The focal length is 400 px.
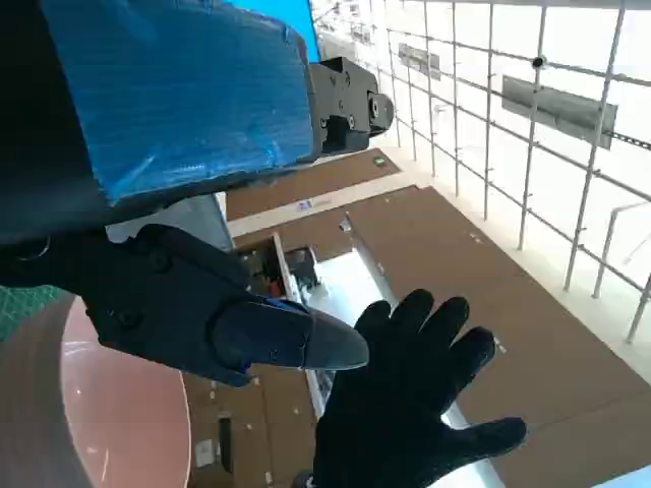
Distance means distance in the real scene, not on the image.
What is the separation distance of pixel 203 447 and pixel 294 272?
1.747 metres

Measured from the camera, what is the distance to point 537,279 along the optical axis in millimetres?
3219

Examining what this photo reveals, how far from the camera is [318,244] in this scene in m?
3.909

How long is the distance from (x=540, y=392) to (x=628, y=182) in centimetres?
172.0

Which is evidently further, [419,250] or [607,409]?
[419,250]

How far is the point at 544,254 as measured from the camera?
3.434 metres

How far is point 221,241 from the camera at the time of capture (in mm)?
1151

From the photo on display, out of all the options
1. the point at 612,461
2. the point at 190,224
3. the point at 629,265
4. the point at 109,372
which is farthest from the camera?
the point at 629,265

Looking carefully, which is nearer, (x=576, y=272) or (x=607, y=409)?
(x=607, y=409)

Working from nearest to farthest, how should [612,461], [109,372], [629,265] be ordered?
[109,372] → [612,461] → [629,265]

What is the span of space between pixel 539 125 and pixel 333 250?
215.7 cm

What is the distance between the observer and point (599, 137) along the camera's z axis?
118.16 inches

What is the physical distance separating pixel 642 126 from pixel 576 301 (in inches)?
51.24

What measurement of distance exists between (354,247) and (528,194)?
1715mm

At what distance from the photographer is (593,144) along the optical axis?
305.7 cm

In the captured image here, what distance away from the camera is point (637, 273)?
9.629 feet

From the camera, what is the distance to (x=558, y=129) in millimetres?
3312

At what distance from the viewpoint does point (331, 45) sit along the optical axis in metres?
5.633

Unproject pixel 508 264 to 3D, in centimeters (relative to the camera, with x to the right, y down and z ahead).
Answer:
(151.8, 15.1, 328.1)

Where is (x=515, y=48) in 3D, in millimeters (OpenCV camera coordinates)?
(1725, -1793, 3570)

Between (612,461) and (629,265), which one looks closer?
(612,461)

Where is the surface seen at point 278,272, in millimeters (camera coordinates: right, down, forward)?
(-389, 223, 3387)

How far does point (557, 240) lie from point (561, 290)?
61.8 centimetres
